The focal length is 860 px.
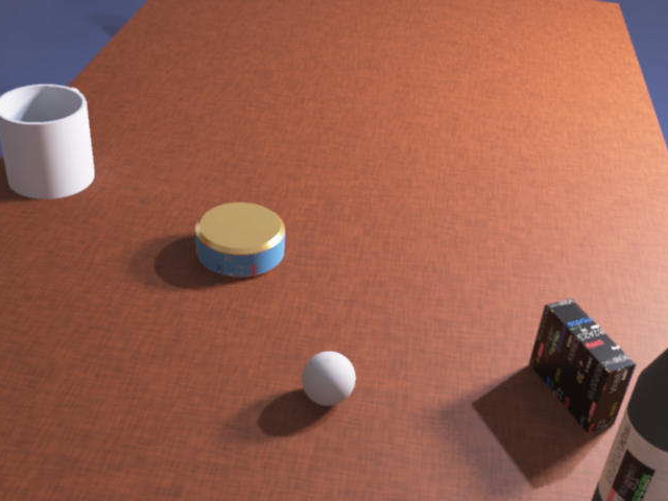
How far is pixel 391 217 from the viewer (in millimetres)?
921

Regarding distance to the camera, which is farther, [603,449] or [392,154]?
[392,154]

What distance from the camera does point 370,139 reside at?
1.056 meters

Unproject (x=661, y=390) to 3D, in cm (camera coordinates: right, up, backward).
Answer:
(19.8, -8.5, -51.7)

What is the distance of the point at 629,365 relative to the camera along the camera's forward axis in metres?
0.656

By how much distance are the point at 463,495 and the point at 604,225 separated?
41.8 centimetres

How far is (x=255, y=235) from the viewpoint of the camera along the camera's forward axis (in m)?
0.819

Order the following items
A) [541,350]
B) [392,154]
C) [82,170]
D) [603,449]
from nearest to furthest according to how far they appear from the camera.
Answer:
[603,449] < [541,350] < [82,170] < [392,154]

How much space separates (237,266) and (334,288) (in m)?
0.093

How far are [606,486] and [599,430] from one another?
0.118 m

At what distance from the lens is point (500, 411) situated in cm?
70.3

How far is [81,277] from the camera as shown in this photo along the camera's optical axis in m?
0.808

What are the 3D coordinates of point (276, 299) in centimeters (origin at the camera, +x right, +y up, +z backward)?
(-5.3, -4.5, -80.0)

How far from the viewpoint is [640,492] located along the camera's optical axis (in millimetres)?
553

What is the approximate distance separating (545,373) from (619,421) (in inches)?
2.78

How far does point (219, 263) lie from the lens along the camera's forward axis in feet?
2.658

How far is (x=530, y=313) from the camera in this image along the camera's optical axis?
807 millimetres

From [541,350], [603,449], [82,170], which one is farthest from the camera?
[82,170]

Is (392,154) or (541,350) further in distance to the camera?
(392,154)

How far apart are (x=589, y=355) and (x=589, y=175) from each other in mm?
408

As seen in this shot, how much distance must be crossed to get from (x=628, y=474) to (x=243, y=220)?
0.433 meters

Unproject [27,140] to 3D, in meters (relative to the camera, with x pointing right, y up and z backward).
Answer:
(-0.303, 0.109, -0.866)
